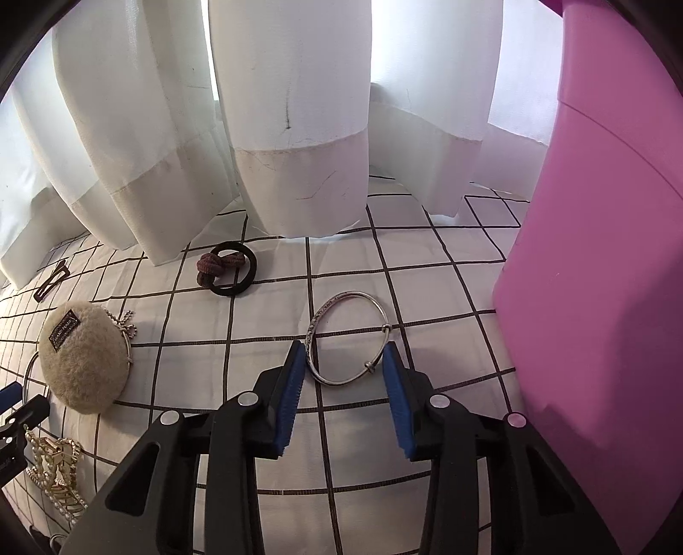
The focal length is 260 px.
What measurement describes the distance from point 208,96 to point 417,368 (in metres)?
0.212

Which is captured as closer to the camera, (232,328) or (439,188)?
(232,328)

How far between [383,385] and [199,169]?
0.595 feet

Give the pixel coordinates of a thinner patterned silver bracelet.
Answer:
(348, 337)

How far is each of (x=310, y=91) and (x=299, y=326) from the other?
12.0 centimetres

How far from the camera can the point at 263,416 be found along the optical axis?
0.235 feet

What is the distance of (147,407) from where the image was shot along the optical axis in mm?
104

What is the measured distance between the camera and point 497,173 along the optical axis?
8.37 inches

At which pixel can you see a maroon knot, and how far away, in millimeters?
[226,269], 158 millimeters

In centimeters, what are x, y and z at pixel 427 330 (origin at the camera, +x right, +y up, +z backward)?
(4.5, -2.1, -13.6)

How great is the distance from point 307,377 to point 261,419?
51mm

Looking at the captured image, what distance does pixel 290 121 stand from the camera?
0.351ft

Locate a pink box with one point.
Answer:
[598,256]

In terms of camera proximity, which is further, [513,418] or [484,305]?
[484,305]

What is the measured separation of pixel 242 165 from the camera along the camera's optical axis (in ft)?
0.434

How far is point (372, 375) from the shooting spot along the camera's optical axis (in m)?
0.122

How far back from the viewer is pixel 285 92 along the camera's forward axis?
95 millimetres

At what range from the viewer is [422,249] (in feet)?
0.565

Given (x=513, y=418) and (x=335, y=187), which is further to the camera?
(x=335, y=187)

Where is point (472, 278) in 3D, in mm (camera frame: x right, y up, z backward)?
(84, 8, -158)
